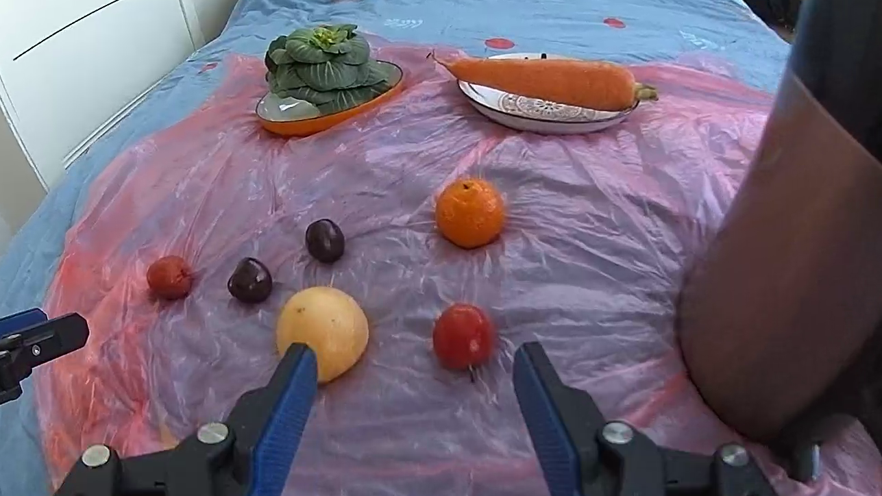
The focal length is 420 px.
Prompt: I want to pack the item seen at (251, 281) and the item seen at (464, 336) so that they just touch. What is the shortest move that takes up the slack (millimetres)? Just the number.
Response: 114

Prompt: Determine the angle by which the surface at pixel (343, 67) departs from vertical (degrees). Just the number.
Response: 34

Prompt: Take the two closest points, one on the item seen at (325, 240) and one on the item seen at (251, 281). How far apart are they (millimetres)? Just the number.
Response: 30

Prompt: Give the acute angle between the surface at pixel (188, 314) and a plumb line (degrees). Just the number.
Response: 90

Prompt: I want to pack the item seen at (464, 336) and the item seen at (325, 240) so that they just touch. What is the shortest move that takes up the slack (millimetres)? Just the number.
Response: 92

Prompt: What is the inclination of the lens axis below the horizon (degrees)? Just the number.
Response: 46

